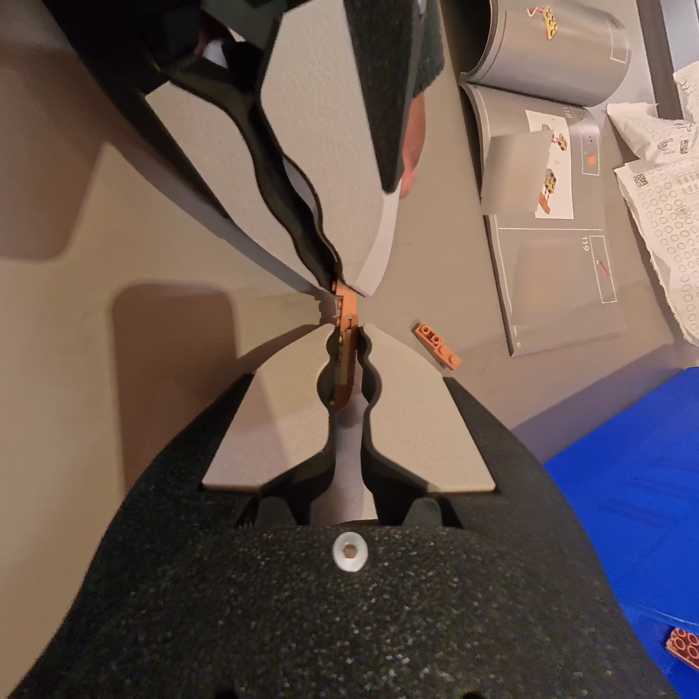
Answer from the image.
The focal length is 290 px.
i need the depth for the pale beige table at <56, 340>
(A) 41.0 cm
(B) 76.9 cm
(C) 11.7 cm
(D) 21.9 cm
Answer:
C
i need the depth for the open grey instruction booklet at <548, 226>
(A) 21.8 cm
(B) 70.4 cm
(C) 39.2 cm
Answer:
A
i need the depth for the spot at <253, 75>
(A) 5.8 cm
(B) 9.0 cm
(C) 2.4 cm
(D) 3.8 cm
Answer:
B
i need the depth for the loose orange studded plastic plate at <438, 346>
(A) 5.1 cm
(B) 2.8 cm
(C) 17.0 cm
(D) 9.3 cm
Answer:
C
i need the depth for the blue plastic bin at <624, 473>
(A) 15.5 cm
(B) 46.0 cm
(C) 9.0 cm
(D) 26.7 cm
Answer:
A
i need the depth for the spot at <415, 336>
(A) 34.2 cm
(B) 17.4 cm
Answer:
B
